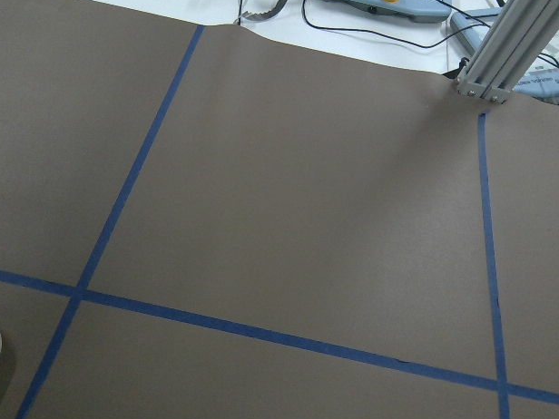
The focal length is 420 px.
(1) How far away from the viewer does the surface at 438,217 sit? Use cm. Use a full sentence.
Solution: The camera depth at the surface at 438,217 is 47.2 cm.
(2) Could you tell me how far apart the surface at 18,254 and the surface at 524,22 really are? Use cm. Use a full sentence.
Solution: Taking depth into account, the surface at 18,254 and the surface at 524,22 are 58.2 cm apart.
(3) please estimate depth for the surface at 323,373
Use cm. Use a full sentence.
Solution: The depth of the surface at 323,373 is 37.5 cm.
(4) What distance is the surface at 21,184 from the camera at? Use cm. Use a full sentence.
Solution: The surface at 21,184 appears at a camera distance of 43.5 cm.
